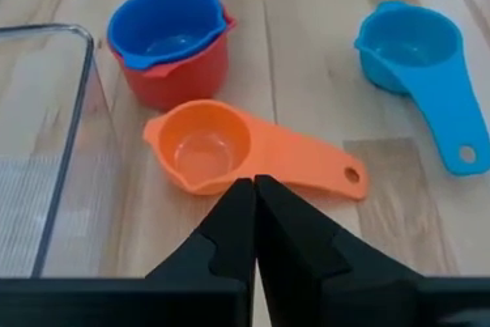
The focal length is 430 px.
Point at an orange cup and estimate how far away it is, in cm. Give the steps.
Pixel: (217, 147)
Endpoints: (151, 145), (345, 151)
Span in pixels = sqrt((345 - 151)**2 + (151 - 145)**2) = 194 px
Real span ~ 11.7 cm
Depth = focal length * real span / span in pixels = 430 * 11.7 / 194 = 25.9 cm
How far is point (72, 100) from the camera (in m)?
0.329
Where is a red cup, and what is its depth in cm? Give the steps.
Pixel: (183, 81)
Endpoints: (128, 82), (227, 49)
Span in pixels = sqrt((227 - 128)**2 + (82 - 49)**2) = 104 px
Real span ~ 7.2 cm
Depth = focal length * real span / span in pixels = 430 * 7.2 / 104 = 29.8 cm
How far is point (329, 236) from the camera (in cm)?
7.1
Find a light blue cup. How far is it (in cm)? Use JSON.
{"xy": [409, 42], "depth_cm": 31.1}
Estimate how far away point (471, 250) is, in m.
0.225
